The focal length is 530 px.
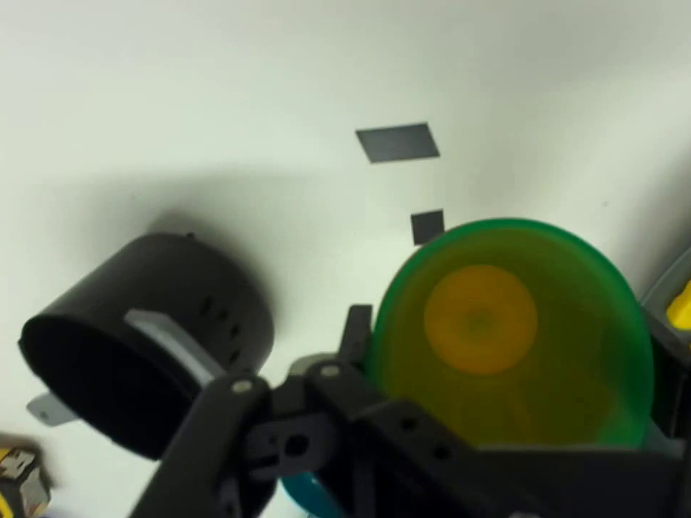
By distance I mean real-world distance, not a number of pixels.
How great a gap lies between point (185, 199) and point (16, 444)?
1.264 ft

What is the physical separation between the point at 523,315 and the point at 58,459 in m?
0.526

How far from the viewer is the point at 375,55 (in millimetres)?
241

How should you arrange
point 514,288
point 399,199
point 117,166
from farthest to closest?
point 117,166 > point 399,199 > point 514,288

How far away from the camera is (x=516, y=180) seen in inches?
9.90

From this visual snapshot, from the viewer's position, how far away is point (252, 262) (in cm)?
32.8

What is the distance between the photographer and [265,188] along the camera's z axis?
0.974 ft

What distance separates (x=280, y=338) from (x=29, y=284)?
191 mm

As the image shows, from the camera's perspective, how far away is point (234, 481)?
94 millimetres

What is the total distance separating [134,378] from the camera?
32.3 cm

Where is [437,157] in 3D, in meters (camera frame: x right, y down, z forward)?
(0.045, -0.050, 0.258)

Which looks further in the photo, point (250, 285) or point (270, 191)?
point (250, 285)

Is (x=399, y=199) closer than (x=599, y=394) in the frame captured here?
No

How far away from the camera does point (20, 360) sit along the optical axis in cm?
45.7

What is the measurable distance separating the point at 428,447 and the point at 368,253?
21.6cm

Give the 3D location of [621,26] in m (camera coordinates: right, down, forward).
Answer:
(0.111, -0.094, 0.205)

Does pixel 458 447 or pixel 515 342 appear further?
pixel 515 342

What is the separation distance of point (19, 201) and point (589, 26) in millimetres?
347

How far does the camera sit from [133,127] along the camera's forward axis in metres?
0.301

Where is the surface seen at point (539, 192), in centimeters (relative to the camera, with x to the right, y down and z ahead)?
(9.5, -3.3, 25.1)

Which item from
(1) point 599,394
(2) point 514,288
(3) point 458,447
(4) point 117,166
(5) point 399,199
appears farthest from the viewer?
(4) point 117,166

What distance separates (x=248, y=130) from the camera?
0.281 metres

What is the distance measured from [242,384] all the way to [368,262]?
19.5 centimetres
